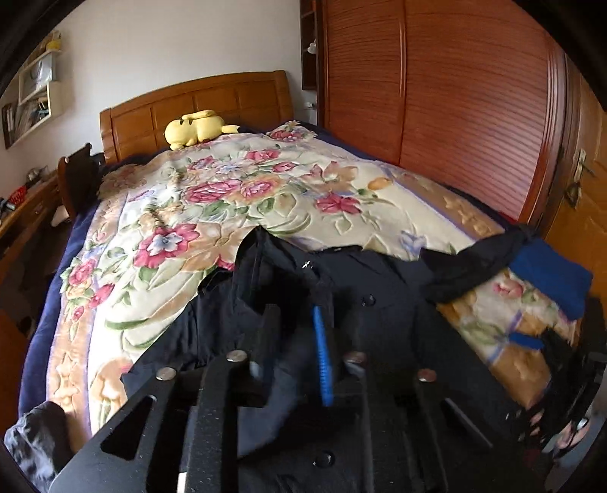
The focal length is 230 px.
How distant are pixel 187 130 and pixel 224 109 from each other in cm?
39.2

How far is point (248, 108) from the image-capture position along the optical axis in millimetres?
1426

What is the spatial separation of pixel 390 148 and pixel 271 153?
0.589 meters

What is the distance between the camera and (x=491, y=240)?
1.417ft

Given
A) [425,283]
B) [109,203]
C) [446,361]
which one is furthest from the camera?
[109,203]

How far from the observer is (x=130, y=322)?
369 millimetres

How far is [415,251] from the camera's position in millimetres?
510

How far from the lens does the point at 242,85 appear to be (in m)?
1.328

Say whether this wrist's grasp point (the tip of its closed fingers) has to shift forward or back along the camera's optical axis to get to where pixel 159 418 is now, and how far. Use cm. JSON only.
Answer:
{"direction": "back", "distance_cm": 8.4}

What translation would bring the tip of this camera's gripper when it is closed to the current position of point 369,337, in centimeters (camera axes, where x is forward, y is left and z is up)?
(22.0, -11.6, -9.9)

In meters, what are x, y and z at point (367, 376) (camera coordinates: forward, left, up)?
(0.069, -0.023, -0.041)

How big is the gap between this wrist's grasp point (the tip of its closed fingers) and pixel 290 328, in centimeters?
24.6

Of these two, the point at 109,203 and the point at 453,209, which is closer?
the point at 453,209

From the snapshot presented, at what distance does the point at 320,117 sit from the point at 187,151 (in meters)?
0.898

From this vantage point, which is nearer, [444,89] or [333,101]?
[444,89]

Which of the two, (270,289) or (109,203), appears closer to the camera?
(270,289)

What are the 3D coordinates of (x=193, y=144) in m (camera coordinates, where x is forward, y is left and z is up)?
(1.185, 0.621, 0.656)

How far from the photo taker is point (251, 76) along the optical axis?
1316 millimetres

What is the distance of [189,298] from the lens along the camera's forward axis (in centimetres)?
42.4

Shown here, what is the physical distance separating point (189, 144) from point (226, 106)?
44.9 centimetres

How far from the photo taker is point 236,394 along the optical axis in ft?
0.220

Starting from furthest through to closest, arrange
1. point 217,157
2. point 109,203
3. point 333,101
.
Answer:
point 333,101 > point 217,157 > point 109,203

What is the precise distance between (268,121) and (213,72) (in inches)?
23.09

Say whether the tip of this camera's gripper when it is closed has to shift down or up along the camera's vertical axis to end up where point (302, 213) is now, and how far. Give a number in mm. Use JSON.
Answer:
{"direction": "up", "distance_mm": 148}

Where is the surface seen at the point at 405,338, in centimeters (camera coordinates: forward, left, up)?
(33.9, -17.8, -13.9)

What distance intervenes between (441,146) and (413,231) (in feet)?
1.635

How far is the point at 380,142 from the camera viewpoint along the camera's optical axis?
105.4cm
